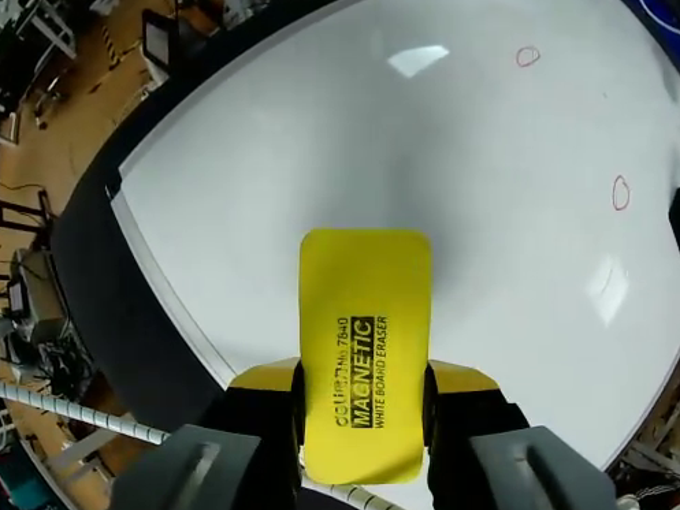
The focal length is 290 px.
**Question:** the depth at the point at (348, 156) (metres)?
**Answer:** About 0.185 meters from the camera.

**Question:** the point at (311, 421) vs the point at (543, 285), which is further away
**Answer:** Probably the point at (543, 285).

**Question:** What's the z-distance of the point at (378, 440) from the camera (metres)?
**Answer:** About 0.086 meters.

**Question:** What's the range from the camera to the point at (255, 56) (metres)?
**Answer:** About 0.194 meters.

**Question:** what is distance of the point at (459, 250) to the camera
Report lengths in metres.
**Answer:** About 0.178 meters from the camera.

